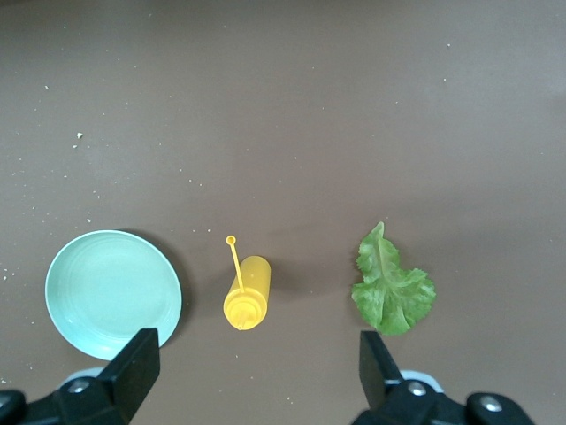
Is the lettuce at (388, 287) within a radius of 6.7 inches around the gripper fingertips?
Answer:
no
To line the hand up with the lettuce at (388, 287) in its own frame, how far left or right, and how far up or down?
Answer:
right 6.5 inches / down 3.4 inches
